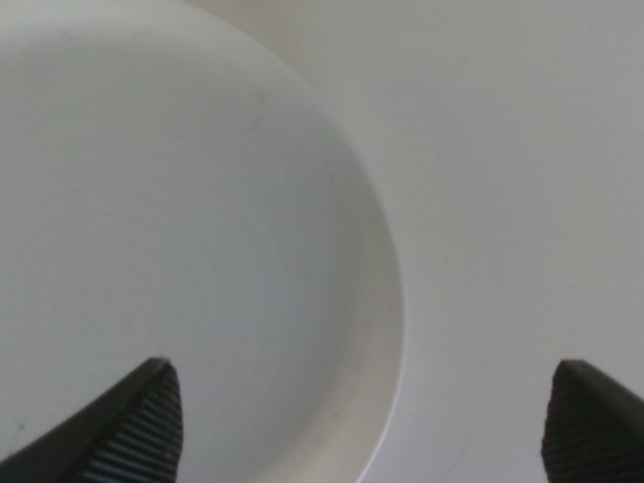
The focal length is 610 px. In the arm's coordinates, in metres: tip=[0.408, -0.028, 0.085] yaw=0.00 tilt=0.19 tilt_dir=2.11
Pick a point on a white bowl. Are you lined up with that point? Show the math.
White bowl: at (141, 213)
Going straight down, the gripper lands at: (375, 307)
Offset right in the picture ≈ -0.072 m
Offset up in the picture ≈ 0.025 m
Picture right, in the arm's axes = (cos(yaw), sin(yaw)) = (cos(0.00), sin(0.00)) = (1.000, 0.000)
Picture up, in the arm's axes = (-sin(yaw), cos(yaw)) = (0.000, 1.000)
Move = offset right × picture right + offset up × picture up = -0.072 × (1.000, 0.000) + 0.025 × (0.000, 1.000) = (-0.072, 0.025) m
Target = tip + move = (0.408, -0.028) + (-0.072, 0.025) = (0.336, -0.003) m
Distance to move = √((-0.072)² + 0.025²) = 0.076 m
Lined up (within 0.02 m)? 0.076 ≥ 0.02, so no
